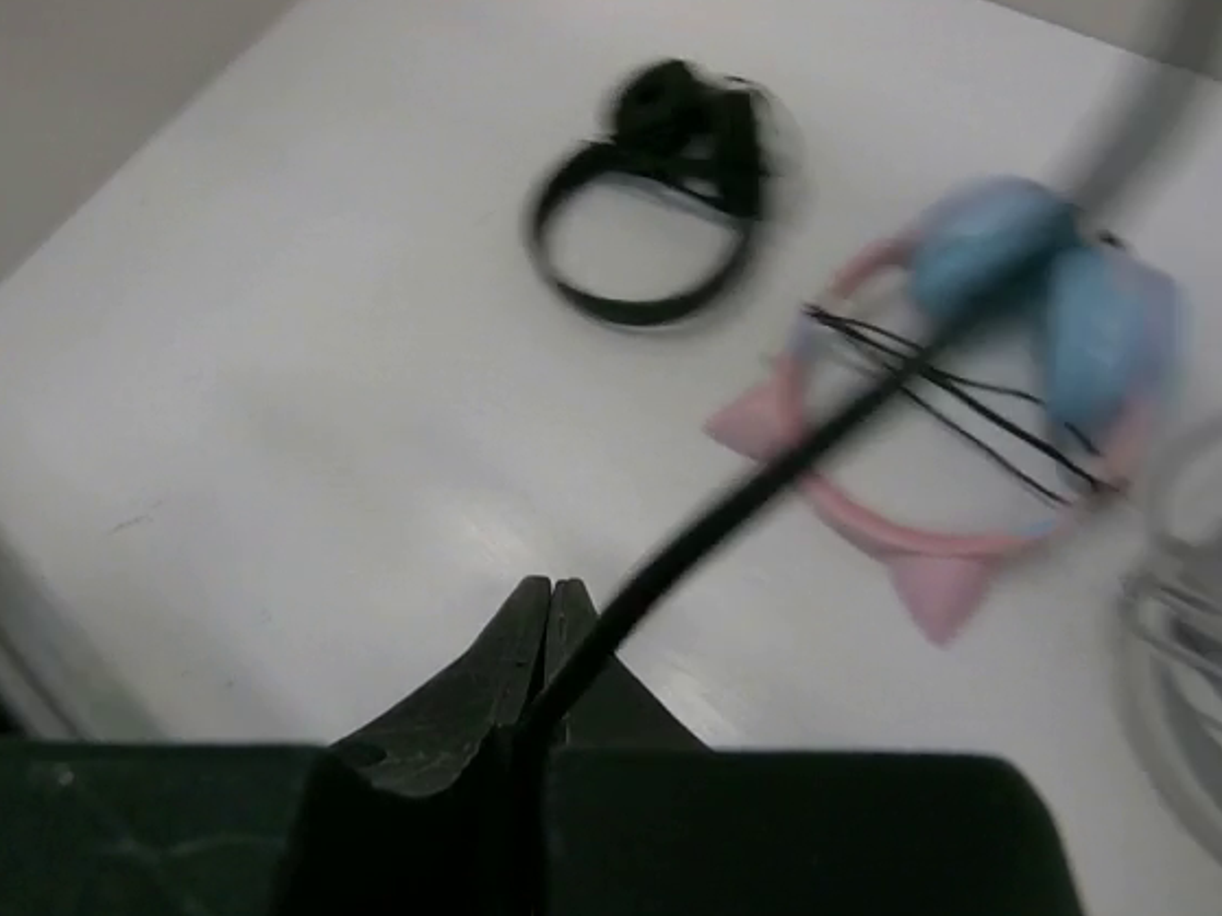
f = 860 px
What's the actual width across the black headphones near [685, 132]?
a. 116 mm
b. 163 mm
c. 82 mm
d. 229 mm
b
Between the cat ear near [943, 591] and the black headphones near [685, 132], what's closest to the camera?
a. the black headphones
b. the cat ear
b
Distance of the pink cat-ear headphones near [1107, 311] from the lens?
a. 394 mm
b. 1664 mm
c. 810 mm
a
